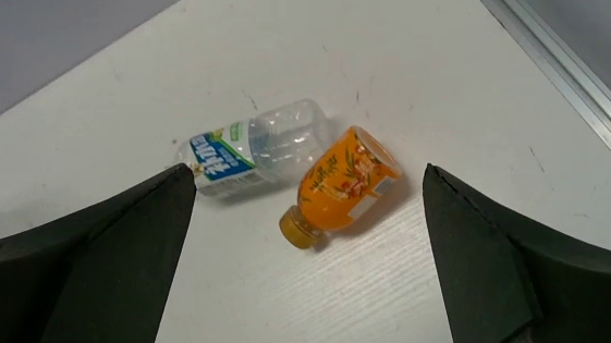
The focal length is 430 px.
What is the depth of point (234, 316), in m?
0.413
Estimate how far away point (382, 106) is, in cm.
44.7
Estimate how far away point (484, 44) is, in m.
0.436
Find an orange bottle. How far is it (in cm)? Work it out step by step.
Location: (355, 171)
Edges: (310, 169), (359, 217)
Span in pixels = √((359 − 310)² + (217 − 169)²) = 69 px
Real span ≈ 6.0 cm
Distance from the camera = focal length × real span / span in pixels = 430 × 6.0 / 69 = 37.4 cm
